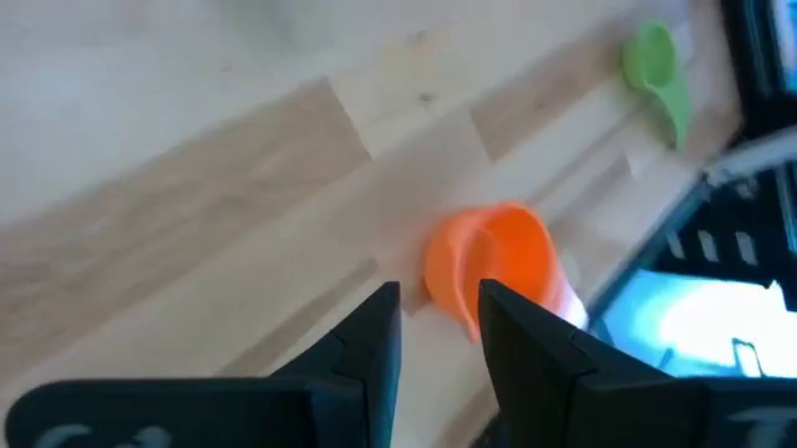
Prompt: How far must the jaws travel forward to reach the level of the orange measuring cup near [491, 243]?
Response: Close to 15.8 cm.

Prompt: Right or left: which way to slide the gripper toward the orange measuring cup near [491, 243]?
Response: I'd say right.

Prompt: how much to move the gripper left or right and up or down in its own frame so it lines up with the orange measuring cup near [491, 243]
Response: Move 5.0 cm right and 4.8 cm down.

